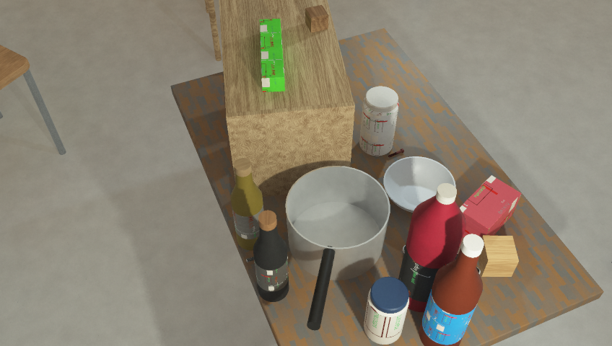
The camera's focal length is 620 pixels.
Prompt: What's the depth of the box at pixel (271,55) in this frame in metres?
Response: approx. 1.2 metres

Prompt: Which one is closer up, the bowl at pixel (415,181) or the bottle at pixel (270,259)?
Response: the bottle

Prompt: Estimate depth: the spot at (252,203). Answer in metres.
Response: approx. 1.1 metres

Prompt: Camera-to-spot at (504,121) range in metres?
Response: approx. 2.6 metres

Prompt: dist the bottle at pixel (270,259) to the bowl at pixel (415,181) in metres?
Response: approx. 0.4 metres

Prompt: distance from the spot at (378,145) to the block at pixel (316,18) in metres?
Response: approx. 0.3 metres

Prompt: Which object lies further away from the lens, the spot at (152,311) or the block at pixel (316,18)?
Response: the spot at (152,311)

Prompt: Pick the farther one: the spot at (151,143) or the spot at (378,145).
Response: the spot at (151,143)

